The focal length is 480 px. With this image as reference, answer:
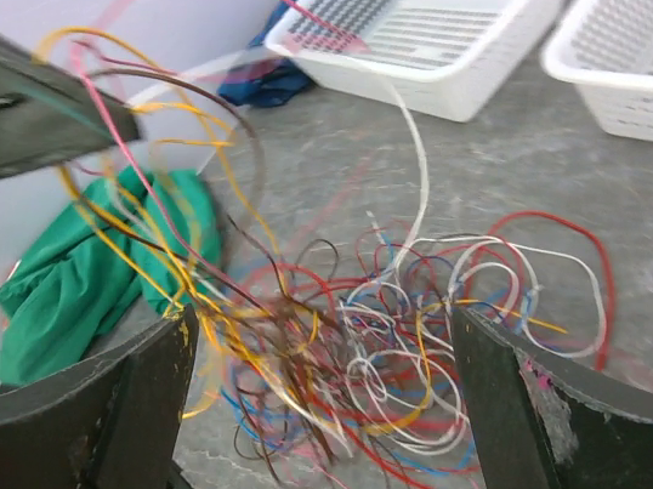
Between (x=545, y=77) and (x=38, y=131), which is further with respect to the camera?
(x=545, y=77)

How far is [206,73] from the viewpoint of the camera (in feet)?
2.668

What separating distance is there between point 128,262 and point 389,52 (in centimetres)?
47.2

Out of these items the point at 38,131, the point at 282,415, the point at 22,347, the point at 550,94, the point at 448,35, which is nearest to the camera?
the point at 38,131

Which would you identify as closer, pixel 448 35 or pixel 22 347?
pixel 22 347

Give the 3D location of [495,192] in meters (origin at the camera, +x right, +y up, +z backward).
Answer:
(0.169, 0.052, -0.471)

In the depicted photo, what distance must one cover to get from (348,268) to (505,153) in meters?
0.203

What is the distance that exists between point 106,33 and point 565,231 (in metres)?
0.665

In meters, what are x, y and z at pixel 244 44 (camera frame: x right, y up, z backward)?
(-0.146, 0.356, -0.849)

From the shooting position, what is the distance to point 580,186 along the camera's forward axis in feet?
1.407

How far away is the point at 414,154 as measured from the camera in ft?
1.823

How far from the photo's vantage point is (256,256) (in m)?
0.590

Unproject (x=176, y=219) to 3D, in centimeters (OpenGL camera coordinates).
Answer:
(-20.0, 3.4, -63.7)

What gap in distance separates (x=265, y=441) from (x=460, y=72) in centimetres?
39.1

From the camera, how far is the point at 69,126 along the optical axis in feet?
0.557

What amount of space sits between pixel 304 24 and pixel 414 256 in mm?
410

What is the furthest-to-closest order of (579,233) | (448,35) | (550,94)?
(448,35)
(550,94)
(579,233)

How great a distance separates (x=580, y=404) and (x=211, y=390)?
1.571 ft

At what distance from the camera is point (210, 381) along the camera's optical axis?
51.3 centimetres

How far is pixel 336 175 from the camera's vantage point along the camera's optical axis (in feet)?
1.973

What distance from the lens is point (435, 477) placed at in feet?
1.156

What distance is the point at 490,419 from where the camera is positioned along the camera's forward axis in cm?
11.4

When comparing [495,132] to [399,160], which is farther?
[399,160]
